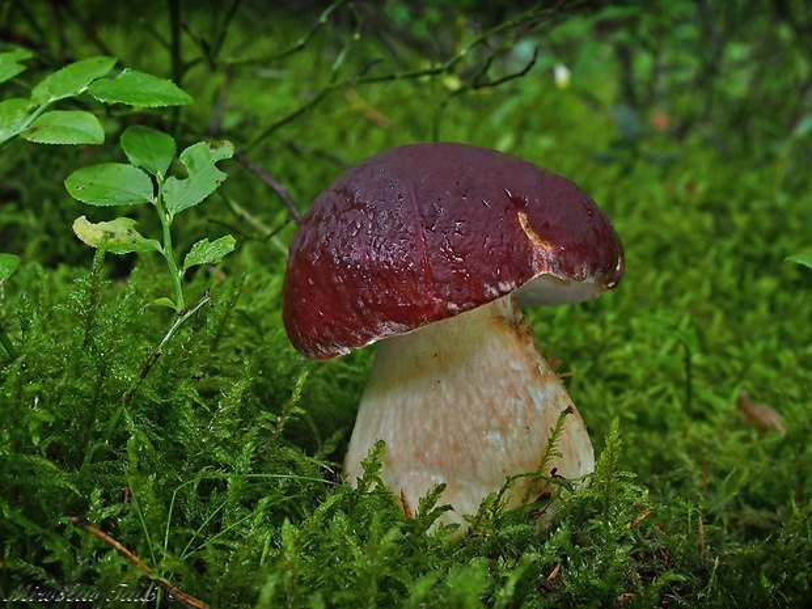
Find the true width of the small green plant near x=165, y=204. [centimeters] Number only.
4.3

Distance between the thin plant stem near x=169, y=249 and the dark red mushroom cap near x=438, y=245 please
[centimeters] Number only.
7.6

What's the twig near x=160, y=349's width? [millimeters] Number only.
2

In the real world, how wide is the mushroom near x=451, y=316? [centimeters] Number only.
9.9

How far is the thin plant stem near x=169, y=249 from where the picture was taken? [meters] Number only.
0.299

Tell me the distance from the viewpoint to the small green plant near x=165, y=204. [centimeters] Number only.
31.0

